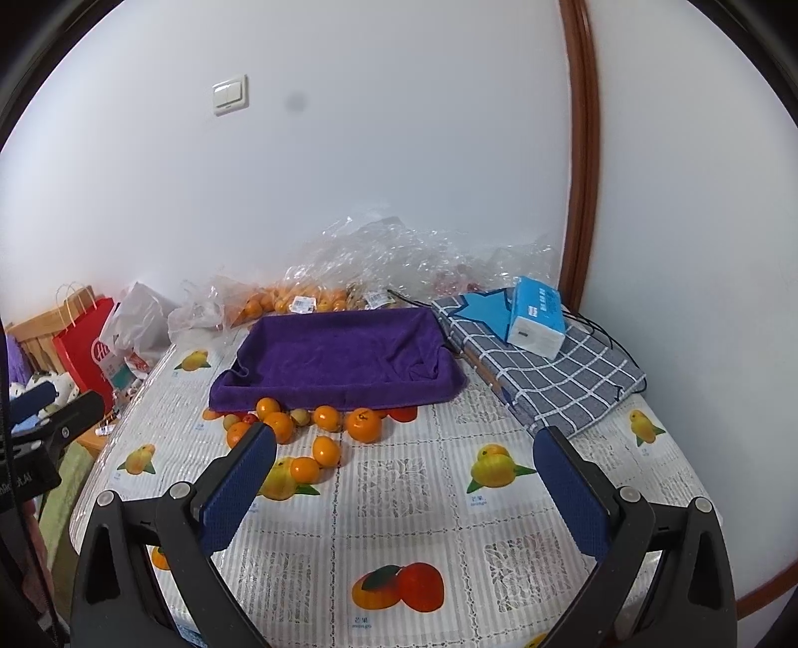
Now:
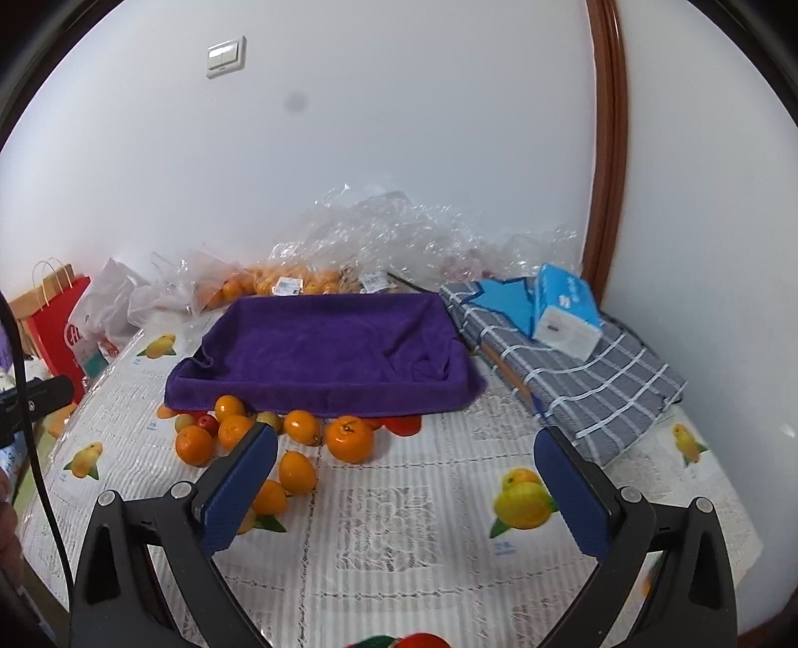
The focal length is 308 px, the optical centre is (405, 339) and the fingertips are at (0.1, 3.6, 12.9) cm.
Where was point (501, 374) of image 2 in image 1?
[480, 373]
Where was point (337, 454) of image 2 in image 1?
[355, 437]
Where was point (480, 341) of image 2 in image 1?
[463, 347]
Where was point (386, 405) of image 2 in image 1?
[390, 400]
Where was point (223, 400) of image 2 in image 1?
[262, 401]
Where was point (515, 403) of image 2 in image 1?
[491, 395]
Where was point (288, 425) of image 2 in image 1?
[316, 417]
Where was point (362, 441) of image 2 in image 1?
[373, 426]
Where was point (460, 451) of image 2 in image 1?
[446, 432]
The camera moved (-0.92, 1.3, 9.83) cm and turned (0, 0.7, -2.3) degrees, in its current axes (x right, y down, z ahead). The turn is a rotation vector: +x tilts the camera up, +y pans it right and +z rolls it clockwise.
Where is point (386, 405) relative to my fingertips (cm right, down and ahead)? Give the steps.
Same point in image 1: (390, 400)
Lens distortion: small
Corrected for the turn = (390, 400) rotated by (0, -0.7, 2.3) degrees = (384, 399)
Shift in y = 399 - 405 = -6 px, too small to triangulate
Depth by eye ~ 29.9 cm
Right of the camera ~ -1.8 cm
Down from the camera ~ 6.6 cm
Offset = (right, down, depth) - fingertips = (-1.8, 6.6, 29.9) - (0.1, 3.6, 12.9) = (-1.9, 3.0, 17.0) cm
Would the fingertips close on that exact spot? no
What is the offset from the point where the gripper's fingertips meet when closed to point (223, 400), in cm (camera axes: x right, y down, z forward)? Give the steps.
Same point in image 1: (262, 401)
Lens distortion: too large to triangulate
Depth by eye ~ 27.2 cm
Right of the camera ~ -18.7 cm
Down from the camera ~ 6.3 cm
Offset = (right, down, depth) - fingertips = (-18.7, 6.3, 27.2) - (0.1, 3.6, 12.9) = (-18.8, 2.7, 14.3) cm
Would the fingertips close on that exact spot? no
